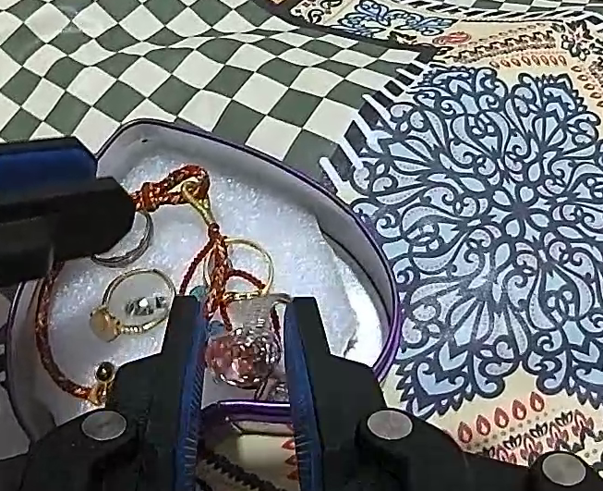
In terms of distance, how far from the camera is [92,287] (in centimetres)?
15.3

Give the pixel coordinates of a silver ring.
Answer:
(135, 251)

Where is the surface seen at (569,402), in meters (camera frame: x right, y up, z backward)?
(0.072, -0.043, -0.138)

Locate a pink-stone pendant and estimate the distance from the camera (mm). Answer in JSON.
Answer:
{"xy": [246, 349], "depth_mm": 139}

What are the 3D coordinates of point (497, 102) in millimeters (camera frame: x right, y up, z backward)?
(72, 50, -195)

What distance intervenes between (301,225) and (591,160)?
110 millimetres

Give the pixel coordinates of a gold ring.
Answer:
(136, 301)

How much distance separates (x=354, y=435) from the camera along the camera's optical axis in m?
0.084

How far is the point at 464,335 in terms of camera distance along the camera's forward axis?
0.162 meters

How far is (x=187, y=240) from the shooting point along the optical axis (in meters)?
0.159

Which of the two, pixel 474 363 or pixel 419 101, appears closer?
pixel 474 363

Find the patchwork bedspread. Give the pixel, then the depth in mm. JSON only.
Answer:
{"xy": [532, 139], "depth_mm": 190}

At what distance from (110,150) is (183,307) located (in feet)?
0.220

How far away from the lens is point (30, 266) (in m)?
0.102

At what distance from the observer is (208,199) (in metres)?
0.159

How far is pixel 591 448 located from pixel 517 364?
0.110 ft

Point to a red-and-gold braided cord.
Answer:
[207, 253]

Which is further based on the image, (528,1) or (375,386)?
(528,1)

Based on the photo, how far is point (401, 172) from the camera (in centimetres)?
18.3

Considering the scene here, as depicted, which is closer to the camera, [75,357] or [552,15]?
[75,357]

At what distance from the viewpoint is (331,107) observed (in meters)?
0.194

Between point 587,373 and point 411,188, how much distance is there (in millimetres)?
80
